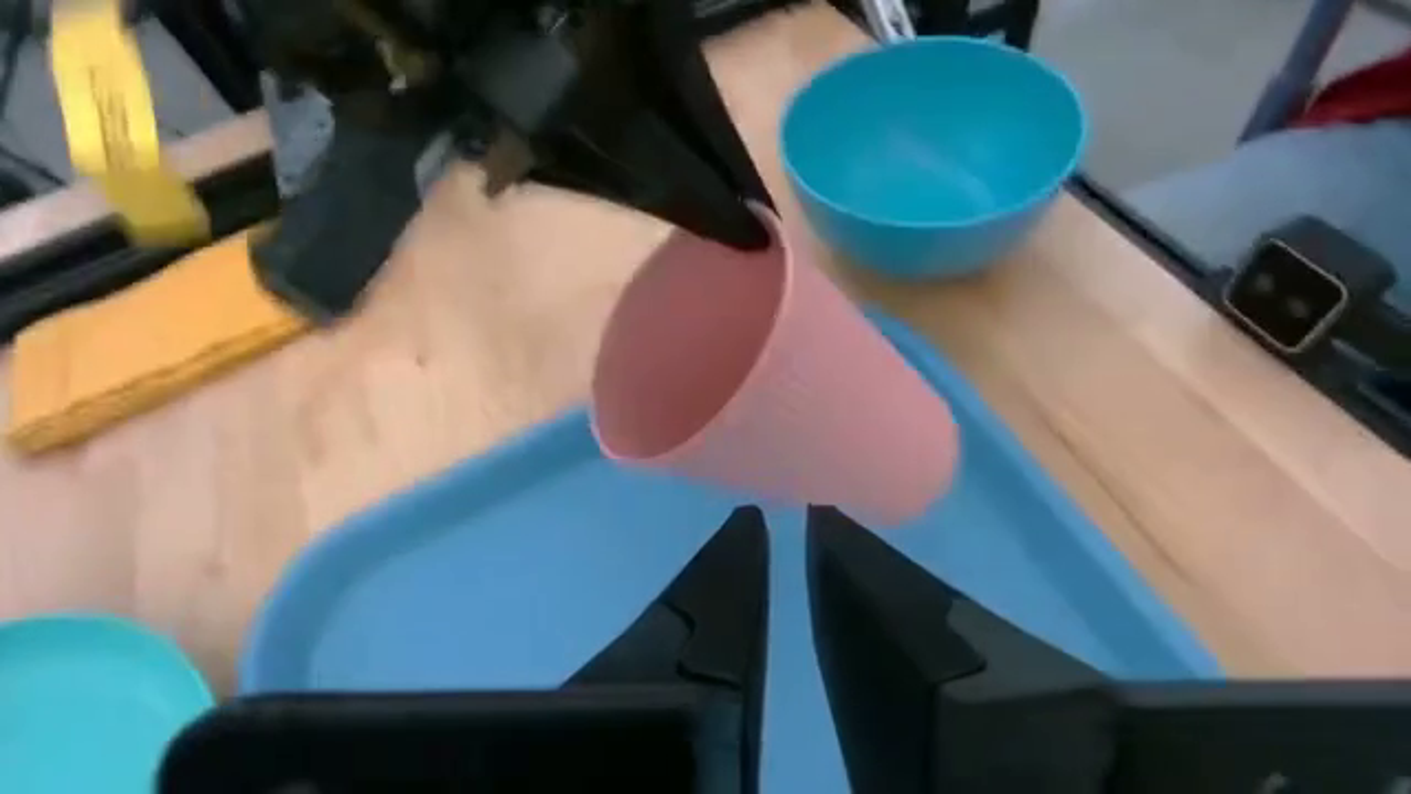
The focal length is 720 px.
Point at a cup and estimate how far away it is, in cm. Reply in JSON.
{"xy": [759, 387], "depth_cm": 18.0}
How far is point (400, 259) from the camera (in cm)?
48.8
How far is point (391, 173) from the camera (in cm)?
14.6
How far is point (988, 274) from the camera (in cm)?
39.4
